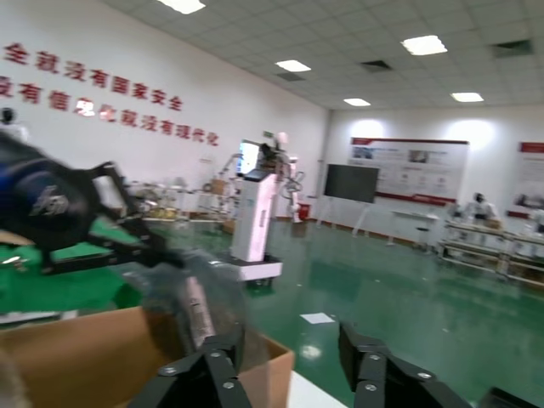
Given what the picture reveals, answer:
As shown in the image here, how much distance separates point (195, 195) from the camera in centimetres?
680.9

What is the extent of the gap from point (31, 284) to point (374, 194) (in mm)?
6664

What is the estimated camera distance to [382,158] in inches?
294.96

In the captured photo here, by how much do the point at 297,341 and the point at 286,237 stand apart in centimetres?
377.6

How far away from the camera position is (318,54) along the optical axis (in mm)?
5982

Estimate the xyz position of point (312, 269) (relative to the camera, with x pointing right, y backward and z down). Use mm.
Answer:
(503, -4350, 831)

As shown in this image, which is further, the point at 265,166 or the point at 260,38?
the point at 260,38

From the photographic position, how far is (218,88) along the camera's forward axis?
279.66 inches

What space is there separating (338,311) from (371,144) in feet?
17.891

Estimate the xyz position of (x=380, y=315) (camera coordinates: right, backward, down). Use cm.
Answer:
(101.1, -314.8, 104.1)

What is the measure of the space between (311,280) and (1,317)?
285.2 cm

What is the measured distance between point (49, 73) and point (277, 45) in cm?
381.4

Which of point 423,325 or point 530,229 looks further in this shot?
point 530,229

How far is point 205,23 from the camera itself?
18.470ft

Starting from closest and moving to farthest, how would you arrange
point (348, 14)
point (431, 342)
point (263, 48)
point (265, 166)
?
point (431, 342) → point (265, 166) → point (348, 14) → point (263, 48)

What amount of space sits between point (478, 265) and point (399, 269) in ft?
6.504

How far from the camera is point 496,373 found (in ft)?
7.820

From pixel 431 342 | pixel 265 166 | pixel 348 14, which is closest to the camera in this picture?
pixel 431 342

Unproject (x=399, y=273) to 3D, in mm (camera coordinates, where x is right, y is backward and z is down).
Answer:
(1831, -4819, 975)

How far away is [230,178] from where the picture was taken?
746.4cm

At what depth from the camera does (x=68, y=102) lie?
218.97 inches

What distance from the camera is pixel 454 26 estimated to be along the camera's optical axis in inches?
172.95
